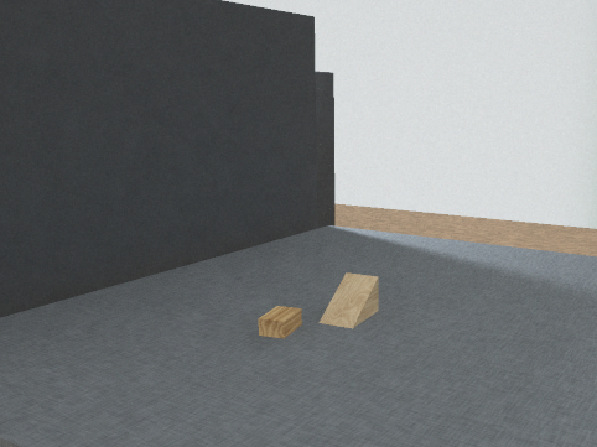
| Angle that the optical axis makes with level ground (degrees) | 10 |
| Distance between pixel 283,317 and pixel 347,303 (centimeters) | 11.7 |
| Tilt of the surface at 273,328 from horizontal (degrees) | 90 |
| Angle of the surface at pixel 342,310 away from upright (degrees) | 59 |
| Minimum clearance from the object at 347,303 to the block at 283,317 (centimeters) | 2.6 |
